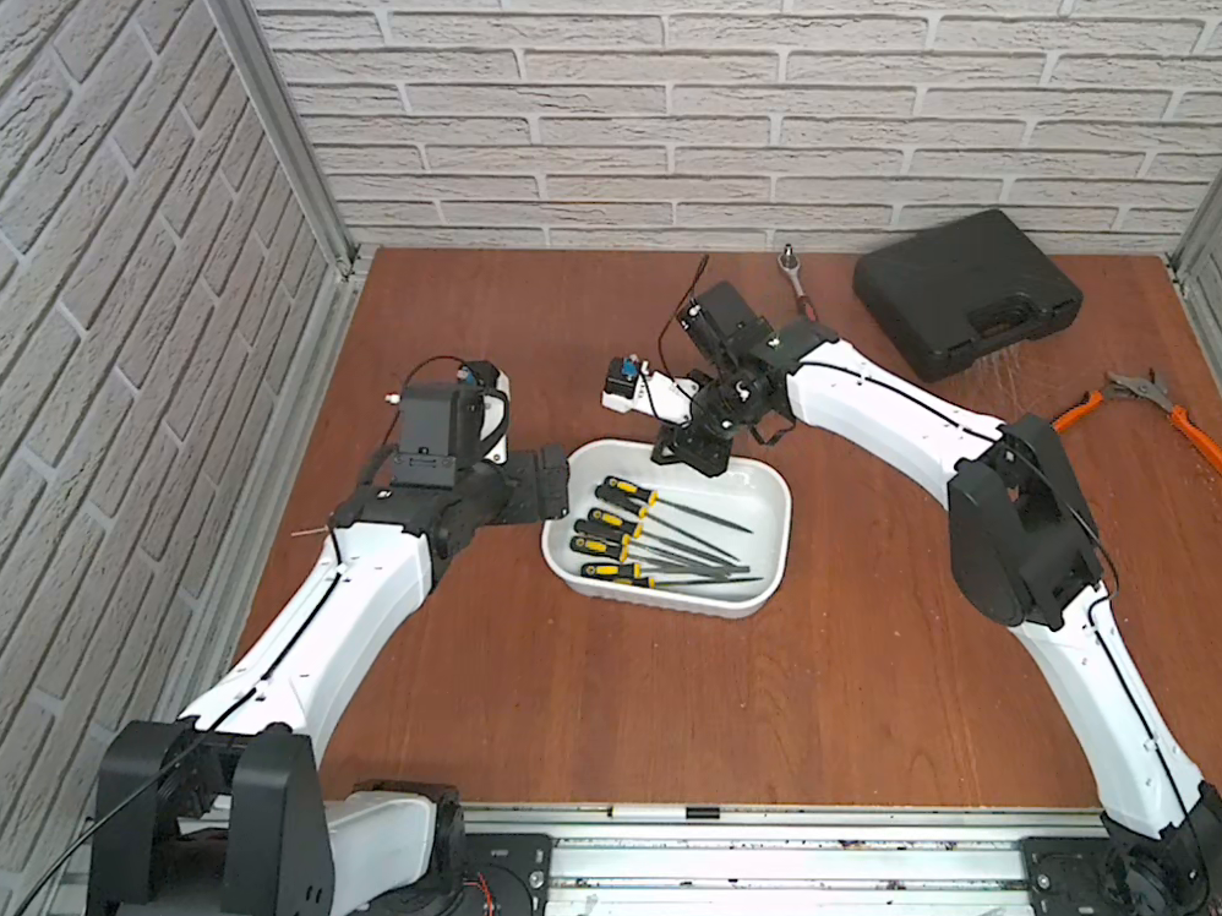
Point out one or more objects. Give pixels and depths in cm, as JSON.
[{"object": "black plastic tool case", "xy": [949, 298], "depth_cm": 113.9}]
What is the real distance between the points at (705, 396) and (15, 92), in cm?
60.9
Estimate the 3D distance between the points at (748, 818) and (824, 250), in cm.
72.6
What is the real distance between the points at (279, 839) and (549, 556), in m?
0.47
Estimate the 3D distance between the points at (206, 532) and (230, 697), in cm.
58.9
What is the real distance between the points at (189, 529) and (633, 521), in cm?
46.4
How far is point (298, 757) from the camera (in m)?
0.42
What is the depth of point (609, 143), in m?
1.13
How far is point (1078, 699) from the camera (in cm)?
64.1
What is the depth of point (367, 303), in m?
1.17
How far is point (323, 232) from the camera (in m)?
1.20
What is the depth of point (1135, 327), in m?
1.17
